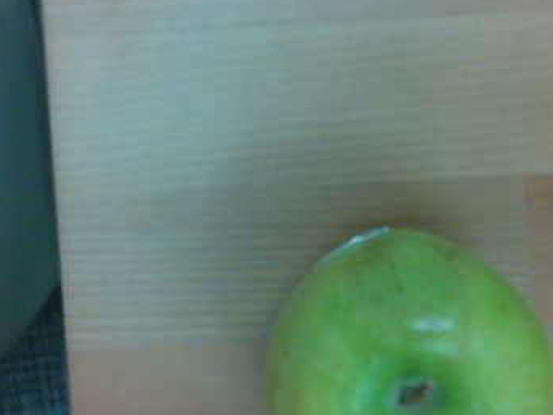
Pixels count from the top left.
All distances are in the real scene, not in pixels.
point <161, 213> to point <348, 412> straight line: 85 millimetres.
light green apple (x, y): <411, 385>
